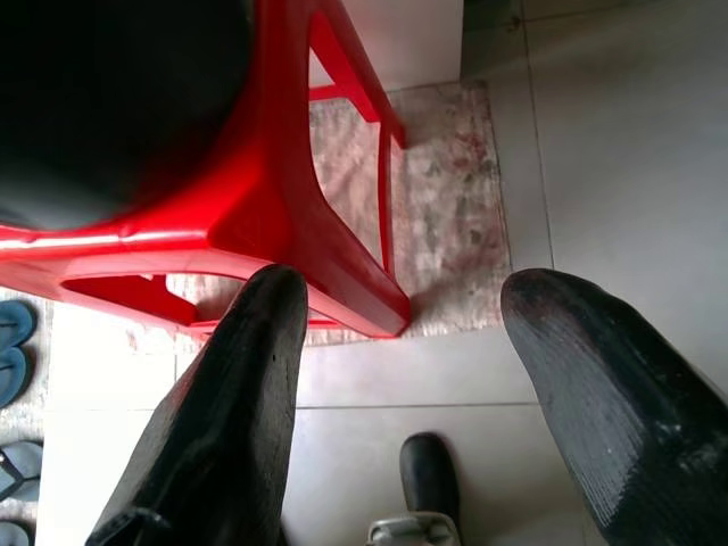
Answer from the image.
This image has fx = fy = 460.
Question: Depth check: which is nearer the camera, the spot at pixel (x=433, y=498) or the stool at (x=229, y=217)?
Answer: The stool at (x=229, y=217)

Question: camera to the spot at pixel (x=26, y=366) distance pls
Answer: 84.1 cm

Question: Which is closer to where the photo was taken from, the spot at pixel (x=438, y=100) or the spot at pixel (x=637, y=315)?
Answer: The spot at pixel (x=637, y=315)

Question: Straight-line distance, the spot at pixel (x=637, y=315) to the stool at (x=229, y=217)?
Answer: 22.6 cm

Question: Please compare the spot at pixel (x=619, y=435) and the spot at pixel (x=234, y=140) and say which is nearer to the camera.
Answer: The spot at pixel (x=619, y=435)

